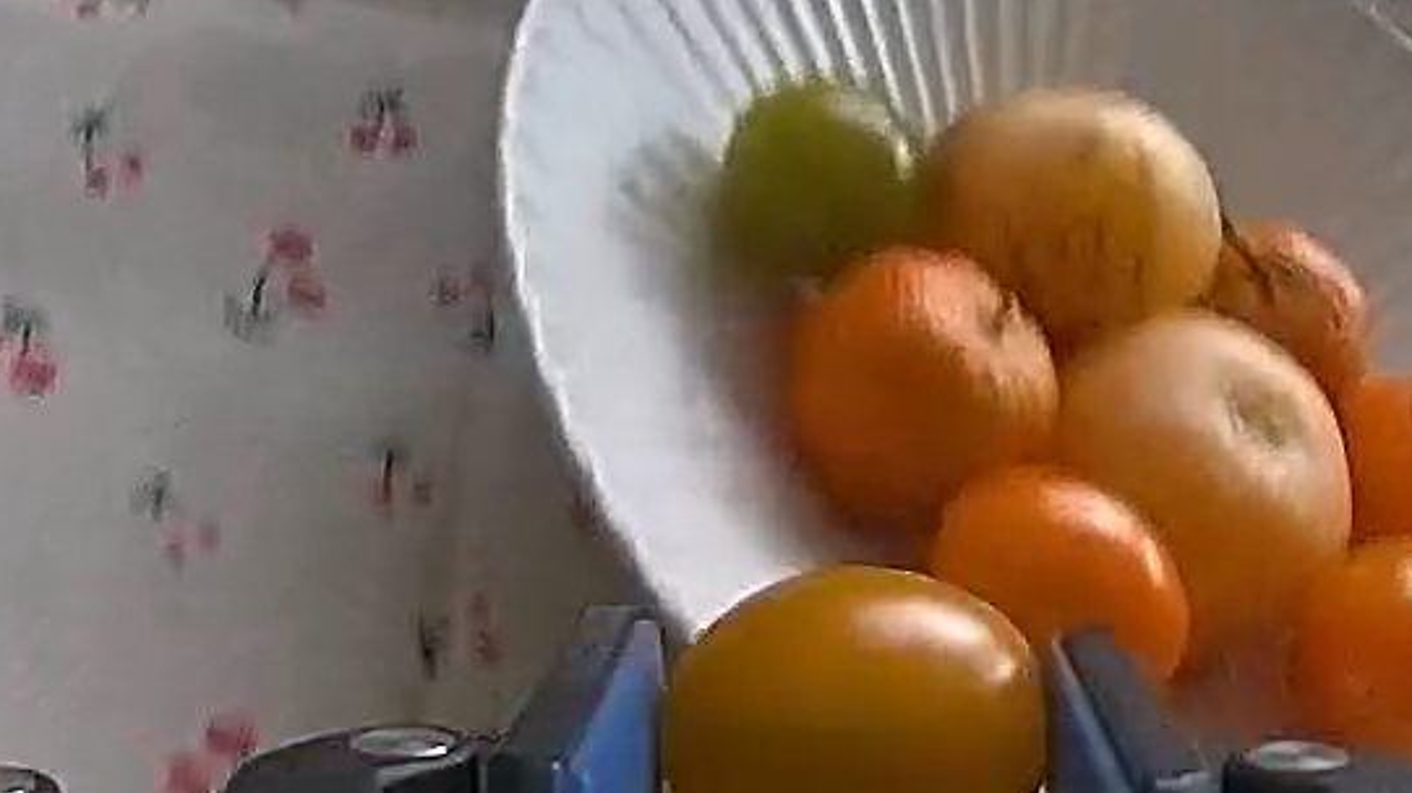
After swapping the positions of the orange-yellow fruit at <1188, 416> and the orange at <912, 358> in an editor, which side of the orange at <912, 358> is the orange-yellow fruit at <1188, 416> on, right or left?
left
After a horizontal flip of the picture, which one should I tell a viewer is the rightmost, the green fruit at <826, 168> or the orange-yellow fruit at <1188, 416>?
the green fruit
